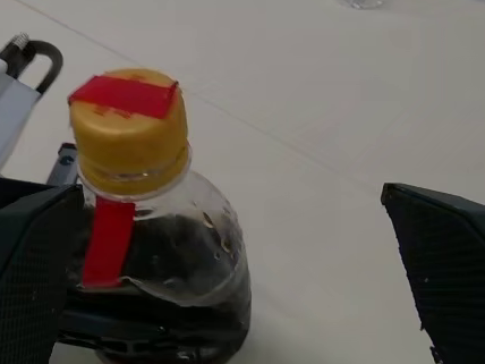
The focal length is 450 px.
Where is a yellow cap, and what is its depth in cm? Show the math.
Location: (132, 154)
Endpoints: (79, 151), (185, 137)
Size in pixels = sqrt((185 - 79)^2 + (151 - 137)^2) = 107 px
True size: about 2.6 cm
Depth = focal length * true size / size in pixels = 450 * 2.6 / 107 = 10.9 cm
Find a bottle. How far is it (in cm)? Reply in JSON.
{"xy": [124, 124], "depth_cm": 10.2}
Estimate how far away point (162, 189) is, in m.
0.12
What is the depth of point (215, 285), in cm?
14.9
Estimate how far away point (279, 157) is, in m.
0.35
